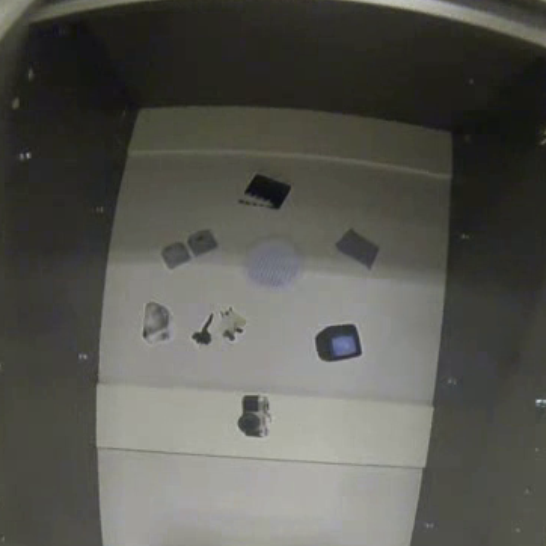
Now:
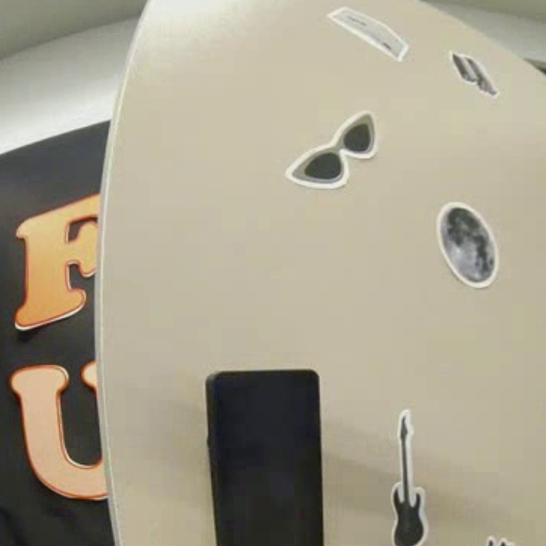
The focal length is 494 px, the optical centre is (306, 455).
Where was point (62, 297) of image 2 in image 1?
out of view
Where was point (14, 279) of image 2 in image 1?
out of view
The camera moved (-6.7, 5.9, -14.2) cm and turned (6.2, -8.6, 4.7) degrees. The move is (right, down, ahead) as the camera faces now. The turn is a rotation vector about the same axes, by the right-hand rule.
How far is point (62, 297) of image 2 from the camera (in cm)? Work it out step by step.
In image 1: out of view, so can't triangulate
Depth by eye ≈ 81.1 cm
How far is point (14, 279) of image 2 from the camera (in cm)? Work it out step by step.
In image 1: out of view, so can't triangulate
Depth by eye ≈ 83.0 cm
